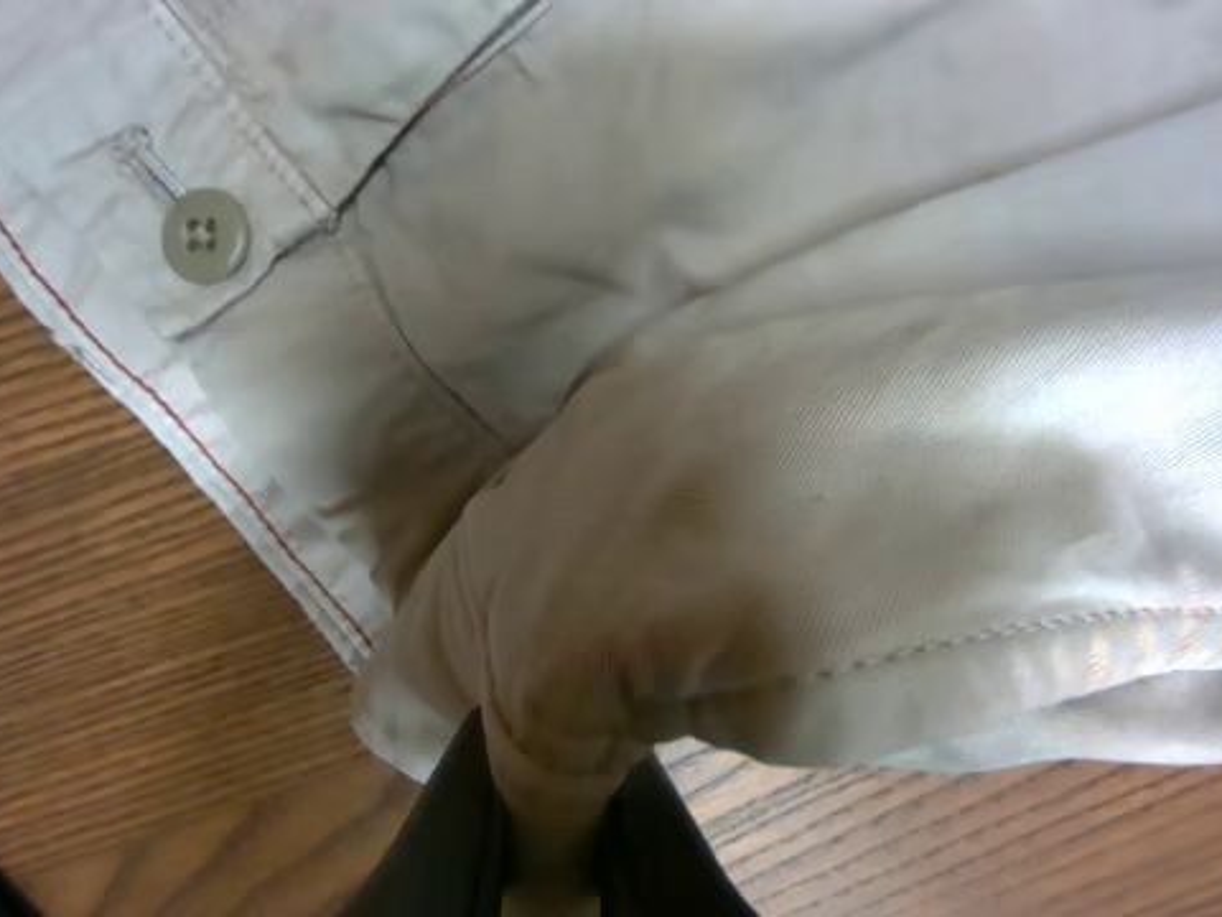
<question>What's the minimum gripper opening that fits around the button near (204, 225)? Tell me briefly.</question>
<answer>About 18 millimeters across.</answer>
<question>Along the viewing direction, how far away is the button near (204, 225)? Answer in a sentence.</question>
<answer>The button near (204, 225) sits about 164 millimeters away.</answer>
